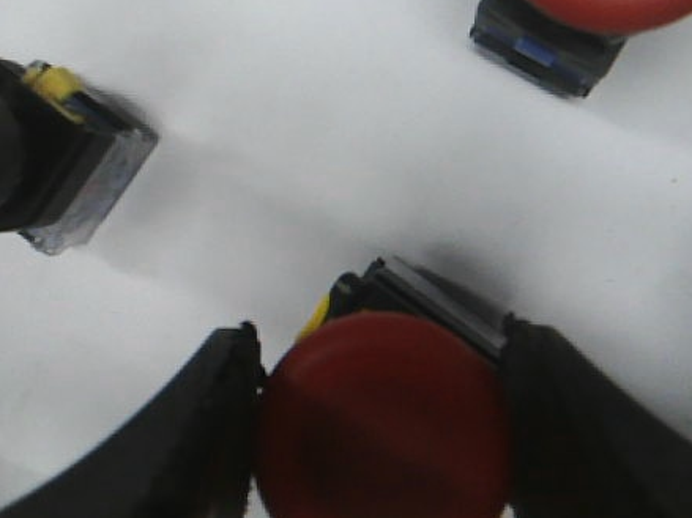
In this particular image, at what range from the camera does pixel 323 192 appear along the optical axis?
0.192m

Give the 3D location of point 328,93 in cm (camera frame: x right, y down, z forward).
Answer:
(-0.4, -4.1, 18.9)

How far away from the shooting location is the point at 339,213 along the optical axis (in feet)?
0.630

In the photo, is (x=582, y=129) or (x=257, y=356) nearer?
(x=257, y=356)

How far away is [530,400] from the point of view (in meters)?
0.111

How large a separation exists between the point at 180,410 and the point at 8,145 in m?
0.076

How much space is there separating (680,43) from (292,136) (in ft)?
0.312

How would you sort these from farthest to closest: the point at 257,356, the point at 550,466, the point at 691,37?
the point at 691,37 > the point at 257,356 > the point at 550,466

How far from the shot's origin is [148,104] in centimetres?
19.7

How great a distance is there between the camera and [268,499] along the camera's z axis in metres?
0.119

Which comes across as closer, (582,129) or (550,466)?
(550,466)

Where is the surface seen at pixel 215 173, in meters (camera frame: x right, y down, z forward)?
(-0.033, -0.022, 0.196)

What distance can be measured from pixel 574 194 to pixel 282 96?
2.97 inches

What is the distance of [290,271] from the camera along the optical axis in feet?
0.641

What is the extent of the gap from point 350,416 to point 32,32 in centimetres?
14.2

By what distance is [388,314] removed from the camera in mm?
121

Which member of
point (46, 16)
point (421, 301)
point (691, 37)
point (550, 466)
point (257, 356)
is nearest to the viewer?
point (550, 466)

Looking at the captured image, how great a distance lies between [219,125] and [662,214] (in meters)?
0.110

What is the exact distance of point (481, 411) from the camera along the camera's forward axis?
0.116m

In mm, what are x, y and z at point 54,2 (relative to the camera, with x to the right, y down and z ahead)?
(-74, -66, 198)

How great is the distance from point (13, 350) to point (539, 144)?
0.474 ft

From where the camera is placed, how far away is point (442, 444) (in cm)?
11.5

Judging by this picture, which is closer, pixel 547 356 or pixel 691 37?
pixel 547 356
